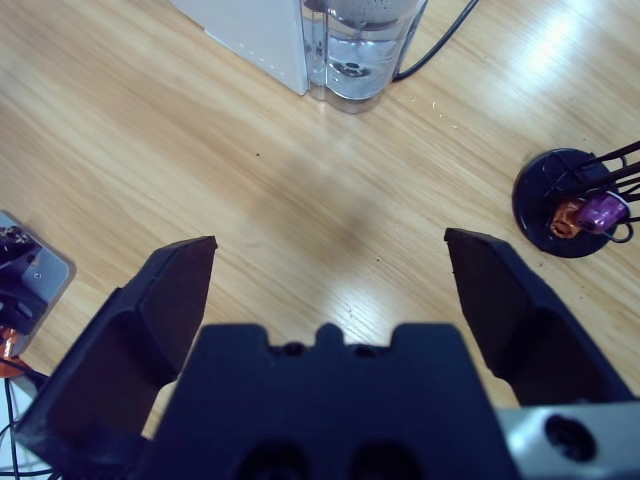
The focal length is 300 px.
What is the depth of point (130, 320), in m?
0.07
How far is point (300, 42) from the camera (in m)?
0.23
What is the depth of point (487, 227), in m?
0.30
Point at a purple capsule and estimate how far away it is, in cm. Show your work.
Position in the image: (605, 209)
Opposite edges: (592, 199), (611, 226)
Size in pixels = sqrt((611 - 592)^2 + (226 - 199)^2) = 33 px
Actual size ≈ 2.6 cm
Depth = focal length * actual size / size in pixels = 300 * 2.6 / 33 = 23.6 cm
